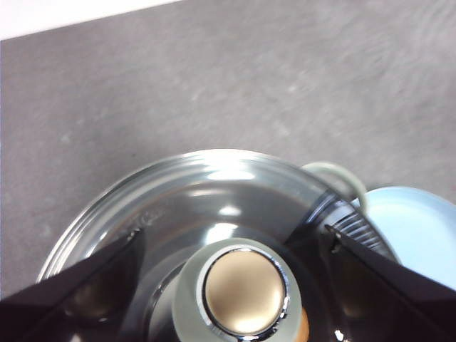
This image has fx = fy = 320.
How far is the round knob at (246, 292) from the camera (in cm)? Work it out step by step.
Actual size: about 3.9 cm
Edge pixels: (205, 286), (283, 299)
Apparent size = sqrt((283 - 205)^2 + (299 - 286)^2) = 79 px
Distance = focal length * actual size / apparent size = 320 * 3.9 / 79 = 15.8 cm
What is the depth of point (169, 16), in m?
0.579
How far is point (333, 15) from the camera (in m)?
0.640
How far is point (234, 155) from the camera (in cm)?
27.1
